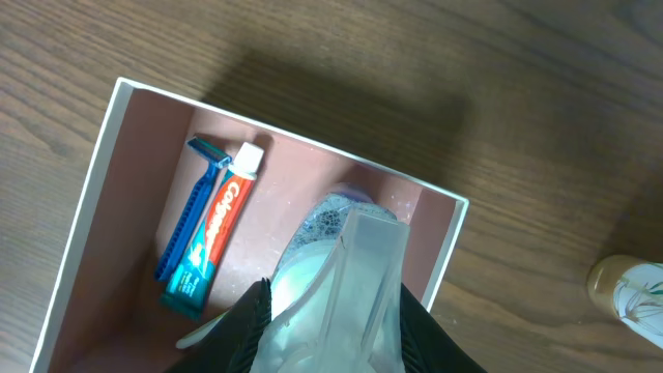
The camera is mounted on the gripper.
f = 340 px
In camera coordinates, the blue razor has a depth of 23.7 centimetres.
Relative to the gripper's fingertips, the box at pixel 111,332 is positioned 15.8 centimetres to the left, 12.6 centimetres down and 10.2 centimetres forward.
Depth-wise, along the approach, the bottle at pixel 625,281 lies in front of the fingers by 10.8 centimetres.
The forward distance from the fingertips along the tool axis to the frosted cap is 15.6 centimetres.
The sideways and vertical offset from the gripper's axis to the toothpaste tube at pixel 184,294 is 11.1 centimetres to the left and 11.3 centimetres down.
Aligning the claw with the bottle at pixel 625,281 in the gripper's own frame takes 20.1 centimetres to the right and 8.2 centimetres down.
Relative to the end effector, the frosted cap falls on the left.
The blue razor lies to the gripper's left.
